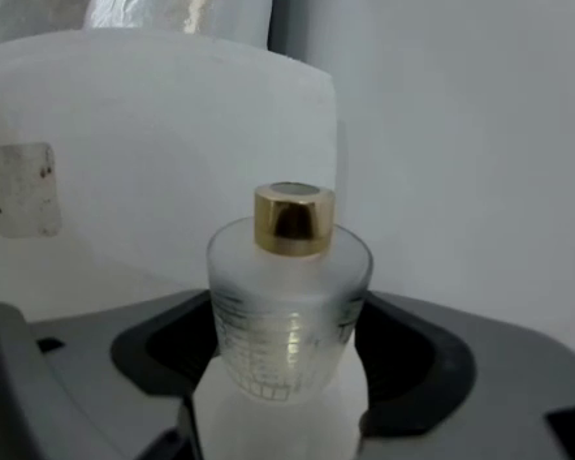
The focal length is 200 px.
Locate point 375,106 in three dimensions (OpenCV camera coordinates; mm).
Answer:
(82, -110, 148)

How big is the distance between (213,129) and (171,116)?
0.097 feet

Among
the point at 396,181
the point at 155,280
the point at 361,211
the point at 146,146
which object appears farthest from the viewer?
the point at 361,211

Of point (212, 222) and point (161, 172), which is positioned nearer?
point (161, 172)

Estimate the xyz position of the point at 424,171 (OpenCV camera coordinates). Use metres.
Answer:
(0.109, -0.042, 0.132)

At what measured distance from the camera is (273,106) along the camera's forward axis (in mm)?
128

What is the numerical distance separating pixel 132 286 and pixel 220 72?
0.534 feet

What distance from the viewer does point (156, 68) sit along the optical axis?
0.08m

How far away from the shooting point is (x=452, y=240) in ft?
0.42

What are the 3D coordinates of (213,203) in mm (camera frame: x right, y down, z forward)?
(-52, -17, 131)

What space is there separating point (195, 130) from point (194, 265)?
9.4 cm

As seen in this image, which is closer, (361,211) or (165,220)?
(165,220)

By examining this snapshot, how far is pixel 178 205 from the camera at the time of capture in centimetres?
11.9

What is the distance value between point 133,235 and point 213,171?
0.07 meters

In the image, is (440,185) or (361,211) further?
(361,211)

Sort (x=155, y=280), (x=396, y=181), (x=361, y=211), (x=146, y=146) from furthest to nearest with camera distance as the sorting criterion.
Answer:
(x=361, y=211), (x=396, y=181), (x=155, y=280), (x=146, y=146)

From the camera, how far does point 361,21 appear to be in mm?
124

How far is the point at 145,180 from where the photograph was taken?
104 mm

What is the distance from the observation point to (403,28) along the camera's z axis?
3.97 inches

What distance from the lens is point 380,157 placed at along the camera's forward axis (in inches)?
6.19

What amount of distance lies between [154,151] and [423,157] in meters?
0.19

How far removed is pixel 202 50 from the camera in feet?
0.30

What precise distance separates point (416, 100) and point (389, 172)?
65 millimetres
